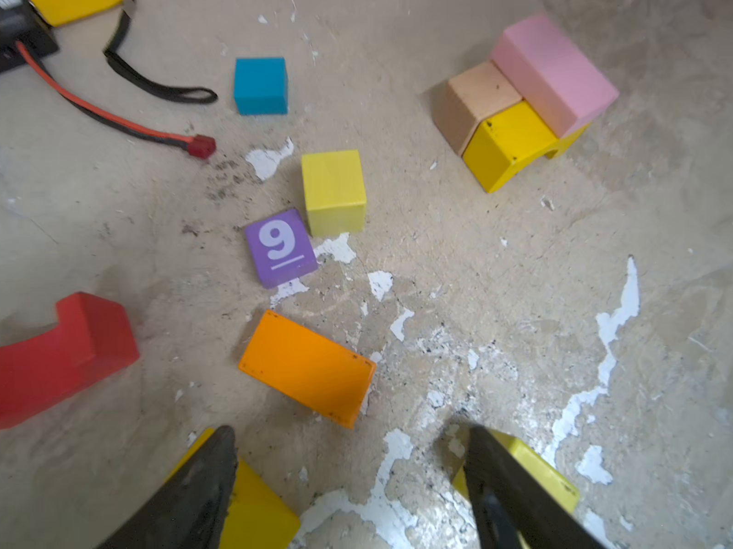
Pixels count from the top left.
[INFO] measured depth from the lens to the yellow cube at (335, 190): 14.7 cm
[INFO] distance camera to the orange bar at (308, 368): 13.8 cm
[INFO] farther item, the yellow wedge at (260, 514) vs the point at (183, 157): the point at (183, 157)
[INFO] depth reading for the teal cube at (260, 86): 18.0 cm
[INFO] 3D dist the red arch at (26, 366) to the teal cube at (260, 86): 17.5 cm
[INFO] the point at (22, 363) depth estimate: 12.9 cm
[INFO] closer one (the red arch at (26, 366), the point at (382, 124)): the red arch at (26, 366)
